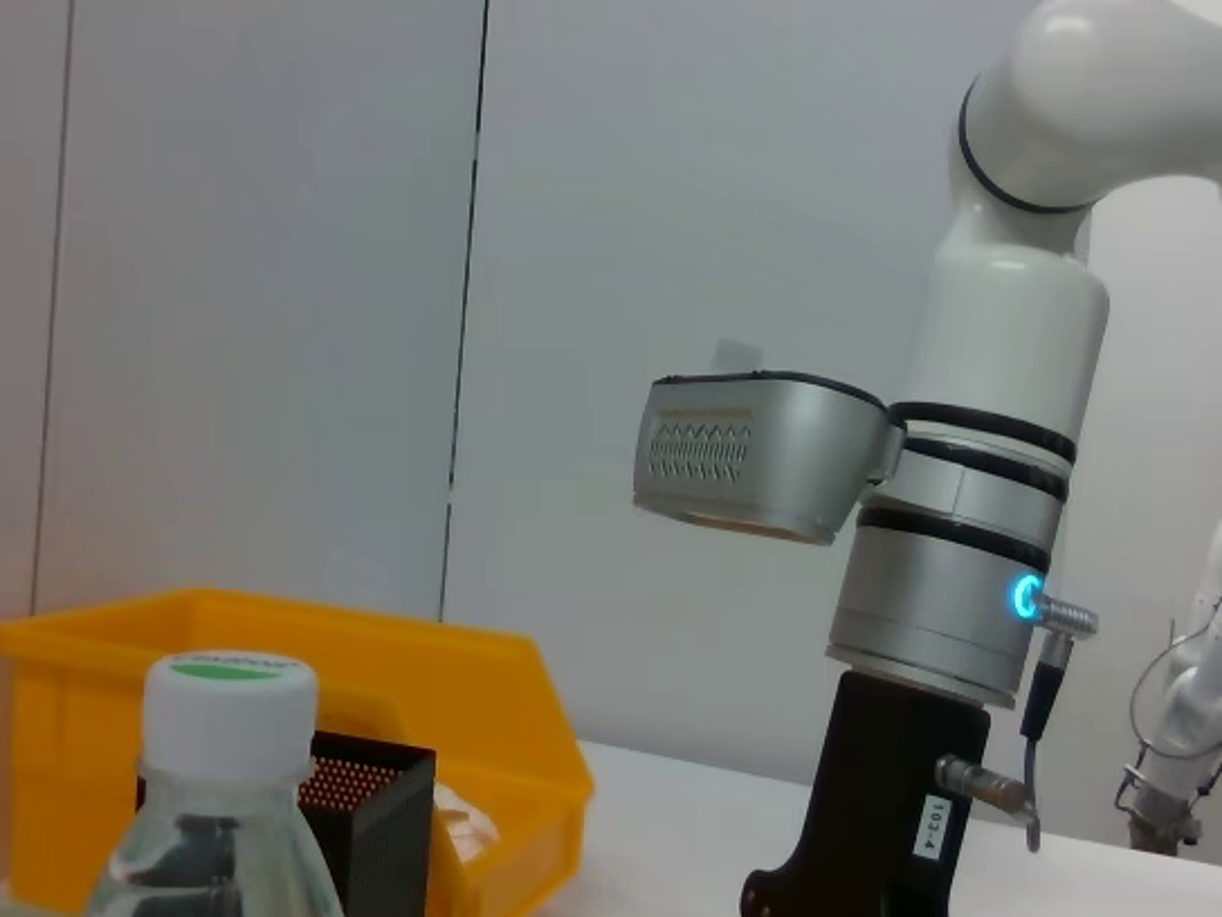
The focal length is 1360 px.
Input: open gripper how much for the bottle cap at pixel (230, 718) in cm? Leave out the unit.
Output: 3.0
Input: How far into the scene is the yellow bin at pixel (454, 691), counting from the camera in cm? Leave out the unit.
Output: 61.5
